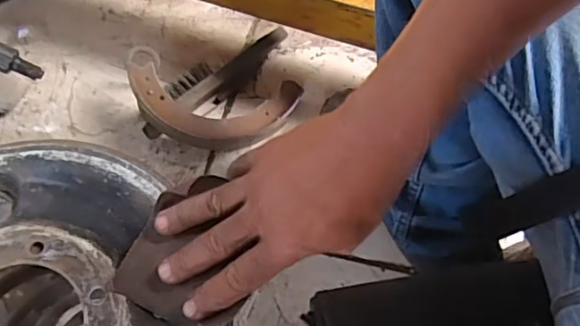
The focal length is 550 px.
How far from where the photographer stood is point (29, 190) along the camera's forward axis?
39.5cm

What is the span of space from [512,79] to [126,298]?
0.289 meters

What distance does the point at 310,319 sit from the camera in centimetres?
47.6

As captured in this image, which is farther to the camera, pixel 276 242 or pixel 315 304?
pixel 315 304

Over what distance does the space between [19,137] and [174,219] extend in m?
0.484

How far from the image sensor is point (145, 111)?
2.246 feet

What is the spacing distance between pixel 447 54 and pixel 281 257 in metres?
0.144

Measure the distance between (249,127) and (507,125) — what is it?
388 mm

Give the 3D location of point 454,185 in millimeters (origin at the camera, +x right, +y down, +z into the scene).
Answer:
(156, 21, 527)

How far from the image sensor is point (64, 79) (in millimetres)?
766

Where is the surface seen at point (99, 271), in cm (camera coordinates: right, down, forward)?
(-12.7, 7.2, 36.3)

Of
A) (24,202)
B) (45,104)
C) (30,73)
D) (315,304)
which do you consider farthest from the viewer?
(45,104)

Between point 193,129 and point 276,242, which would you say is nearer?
point 276,242

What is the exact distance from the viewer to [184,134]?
2.237 feet

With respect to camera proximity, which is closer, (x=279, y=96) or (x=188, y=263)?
(x=188, y=263)

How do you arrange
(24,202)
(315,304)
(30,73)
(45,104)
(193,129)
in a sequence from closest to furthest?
(24,202) → (315,304) → (30,73) → (193,129) → (45,104)

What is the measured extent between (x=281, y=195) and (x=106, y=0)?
25.22 inches

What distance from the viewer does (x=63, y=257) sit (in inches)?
14.40

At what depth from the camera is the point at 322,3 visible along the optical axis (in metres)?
0.621

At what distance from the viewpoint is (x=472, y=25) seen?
28.9 cm

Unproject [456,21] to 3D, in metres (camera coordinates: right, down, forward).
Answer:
(0.088, -0.075, 0.291)

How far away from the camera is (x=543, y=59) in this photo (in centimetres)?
35.2

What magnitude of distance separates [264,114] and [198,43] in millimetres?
172
